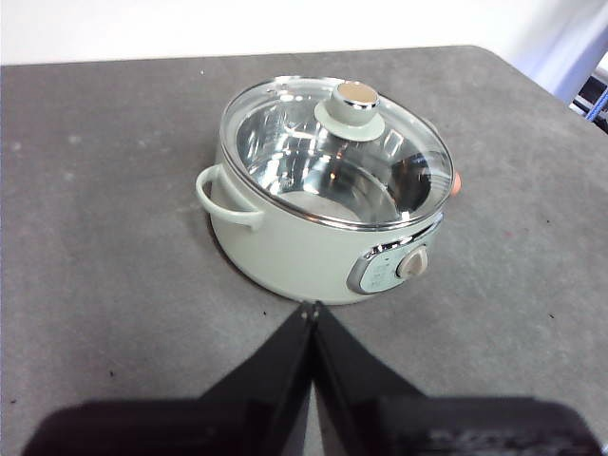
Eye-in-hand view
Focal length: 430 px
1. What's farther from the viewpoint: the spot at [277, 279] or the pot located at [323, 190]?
pot located at [323, 190]
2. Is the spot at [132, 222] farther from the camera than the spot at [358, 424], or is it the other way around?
spot at [132, 222]
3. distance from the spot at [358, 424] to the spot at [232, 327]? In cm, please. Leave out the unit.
37.4
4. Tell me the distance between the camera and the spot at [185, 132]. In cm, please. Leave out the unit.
61.9
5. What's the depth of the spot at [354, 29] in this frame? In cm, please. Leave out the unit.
91.7
